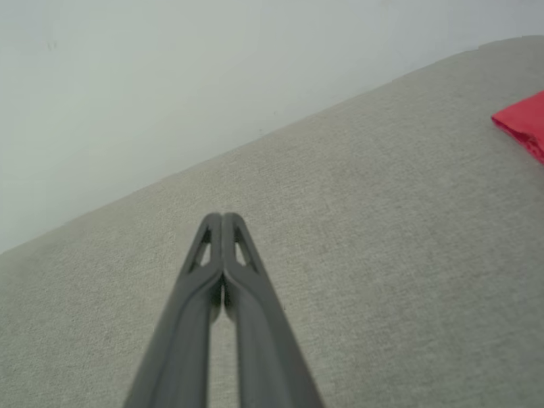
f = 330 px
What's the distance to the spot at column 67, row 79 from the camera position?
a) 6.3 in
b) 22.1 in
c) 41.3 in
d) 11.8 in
b) 22.1 in
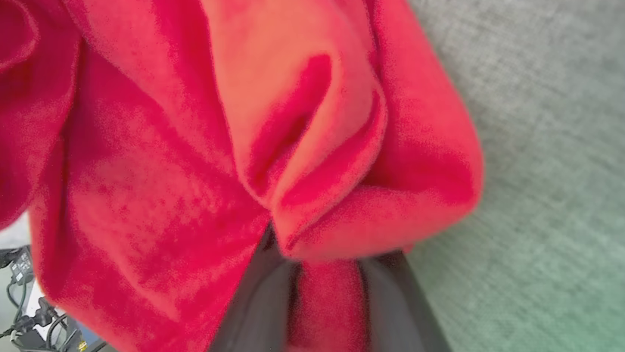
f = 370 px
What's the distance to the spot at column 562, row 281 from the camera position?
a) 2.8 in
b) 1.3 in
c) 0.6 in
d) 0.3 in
a) 2.8 in
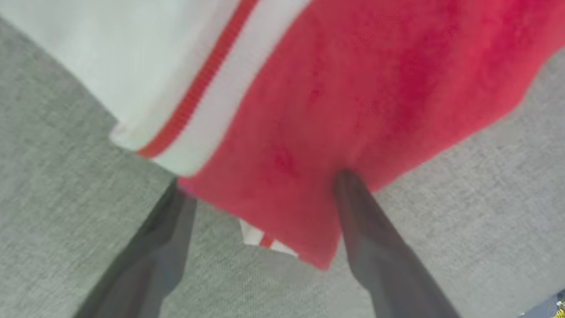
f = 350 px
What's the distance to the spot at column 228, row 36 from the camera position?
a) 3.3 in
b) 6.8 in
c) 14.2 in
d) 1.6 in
a) 3.3 in
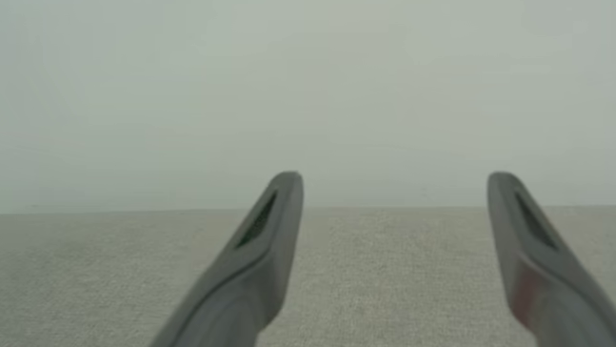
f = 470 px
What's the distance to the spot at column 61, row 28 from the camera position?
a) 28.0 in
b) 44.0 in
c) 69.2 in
a) 28.0 in
